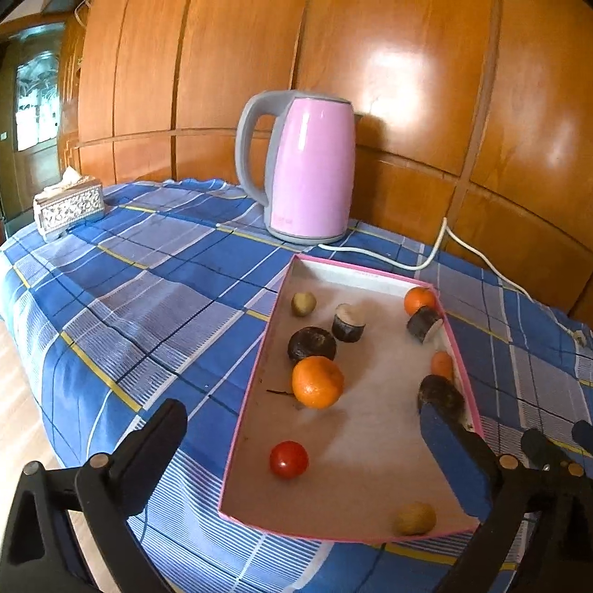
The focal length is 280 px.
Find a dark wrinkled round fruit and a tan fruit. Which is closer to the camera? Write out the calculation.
Dark wrinkled round fruit: pixel (311, 343), depth: about 23.8 cm
Tan fruit: pixel (414, 517), depth: about 13.3 cm
Depths: 13.3 < 23.8
Closer: tan fruit
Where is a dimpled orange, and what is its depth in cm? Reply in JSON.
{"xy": [318, 382], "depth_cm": 19.5}
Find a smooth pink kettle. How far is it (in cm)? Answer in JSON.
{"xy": [311, 166], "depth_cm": 36.0}
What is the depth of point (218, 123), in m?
0.563
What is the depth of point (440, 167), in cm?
43.5
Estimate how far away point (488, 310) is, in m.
0.381
